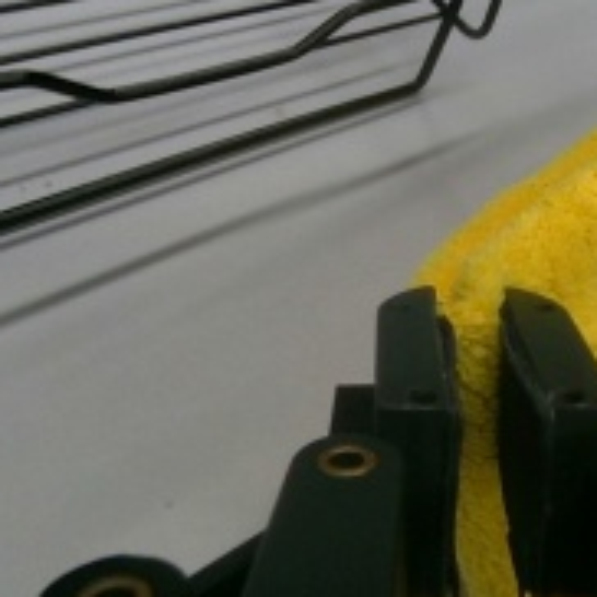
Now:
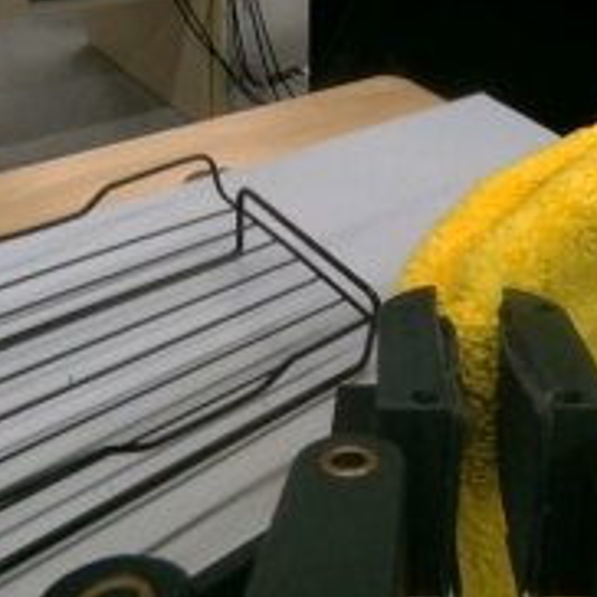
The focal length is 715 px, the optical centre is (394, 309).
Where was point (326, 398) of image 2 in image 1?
[360, 122]
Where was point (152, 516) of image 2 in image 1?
[107, 234]
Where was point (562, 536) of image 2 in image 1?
on the gripper
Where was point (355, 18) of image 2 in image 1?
out of view
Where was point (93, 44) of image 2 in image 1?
out of view
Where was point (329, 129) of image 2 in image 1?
out of view
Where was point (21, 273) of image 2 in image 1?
out of view
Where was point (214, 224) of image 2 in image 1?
out of view
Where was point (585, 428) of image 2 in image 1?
on the gripper
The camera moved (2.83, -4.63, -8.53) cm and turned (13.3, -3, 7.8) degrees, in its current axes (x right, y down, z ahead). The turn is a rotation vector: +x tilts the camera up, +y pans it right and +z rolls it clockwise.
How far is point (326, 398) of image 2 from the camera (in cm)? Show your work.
Same point in image 1: (360, 122)
Lens distortion: small
Without the rotation = (360, 122) rotated by (-13.3, 3, -7.8) degrees = (385, 295)
Parallax in y = 295 - 398 = -103 px
Pixels from centre = 295 - 309 = -14 px
Depth = (focal length · move down - pixels from centre · move ahead) / parallax = (715 · (-4.63) - (-14) · (-8.53)) / (-103) = (-3310.45 - 119.42) / (-103) = -3429.87 / (-103) = 33.3 cm
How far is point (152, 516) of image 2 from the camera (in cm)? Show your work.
Same point in image 1: (107, 234)
Lens distortion: small
Without the rotation = (107, 234) rotated by (-13.3, 3, -7.8) degrees = (151, 437)
Parallax in y = 437 - 516 = -79 px
Pixels from centre = 437 - 309 = 128 px
Depth = (focal length · move down - pixels from centre · move ahead) / parallax = (715 · (-4.63) - 128 · (-8.53)) / (-79) = (-3310.45 - (-1091.84)) / (-79) = -2218.61 / (-79) = 28.1 cm
